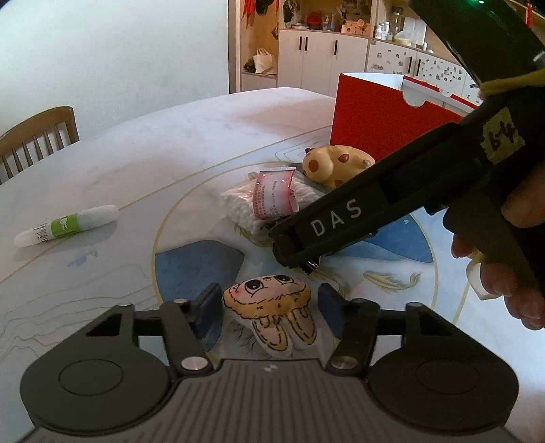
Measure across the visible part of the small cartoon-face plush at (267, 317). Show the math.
Physical size: about 3.8 cm
Opposite edges: (238, 322), (309, 311)
Size in pixels = sqrt((309 - 238)^2 + (322 - 311)^2) = 72 px
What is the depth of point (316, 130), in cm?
37.0
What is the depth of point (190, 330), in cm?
7.8
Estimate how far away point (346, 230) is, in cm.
10.1
